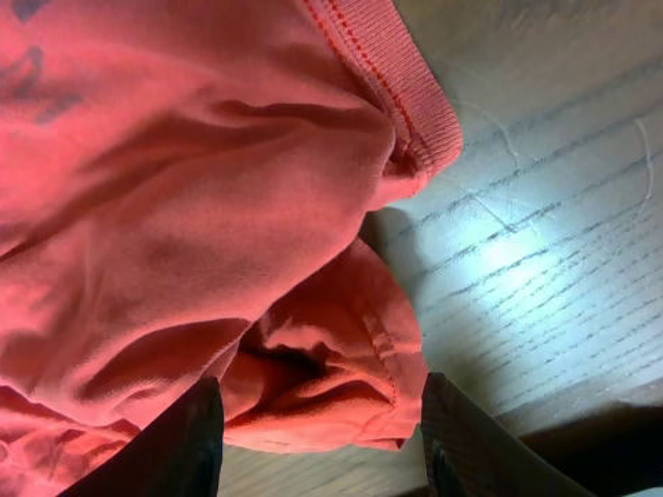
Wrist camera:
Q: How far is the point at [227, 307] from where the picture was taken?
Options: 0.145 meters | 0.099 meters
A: 0.145 meters
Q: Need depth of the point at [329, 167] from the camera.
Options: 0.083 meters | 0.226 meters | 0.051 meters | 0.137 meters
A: 0.137 meters
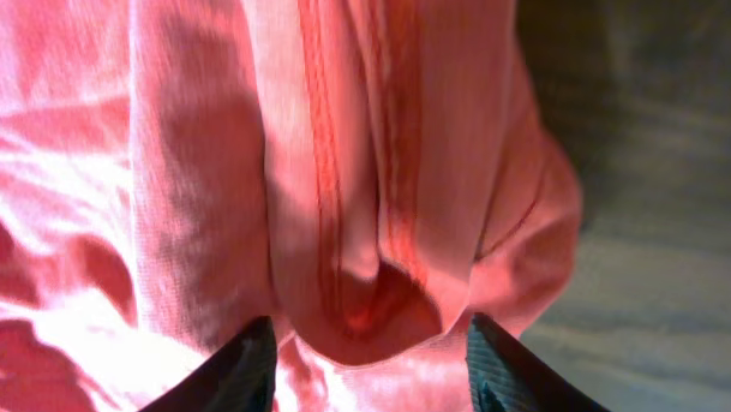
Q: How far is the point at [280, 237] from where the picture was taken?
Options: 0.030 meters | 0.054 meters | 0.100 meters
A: 0.100 meters
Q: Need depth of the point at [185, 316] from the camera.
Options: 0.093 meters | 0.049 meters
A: 0.093 meters
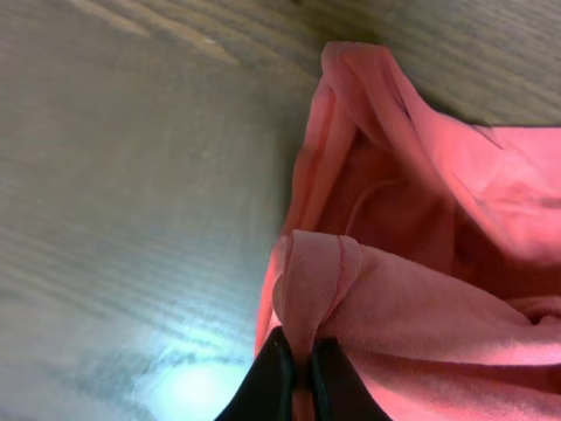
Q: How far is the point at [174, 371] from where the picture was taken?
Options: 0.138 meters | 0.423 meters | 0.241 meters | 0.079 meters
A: 0.241 meters
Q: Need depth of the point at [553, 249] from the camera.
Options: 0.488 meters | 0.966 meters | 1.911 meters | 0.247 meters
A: 0.247 meters
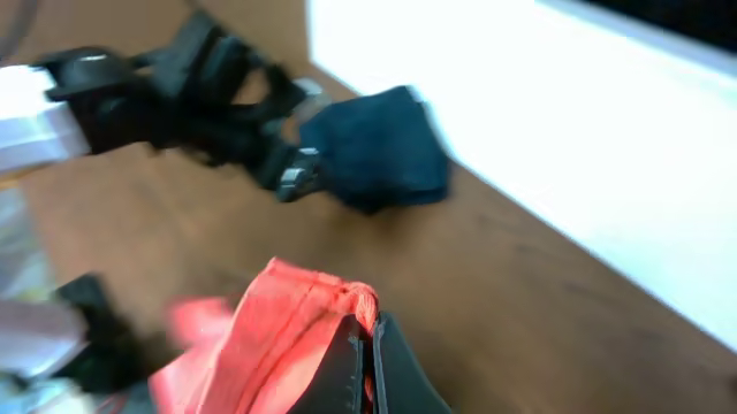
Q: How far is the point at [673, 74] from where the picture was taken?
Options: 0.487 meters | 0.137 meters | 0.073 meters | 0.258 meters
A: 0.487 meters
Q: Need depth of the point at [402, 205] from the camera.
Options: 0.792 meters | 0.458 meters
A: 0.792 meters
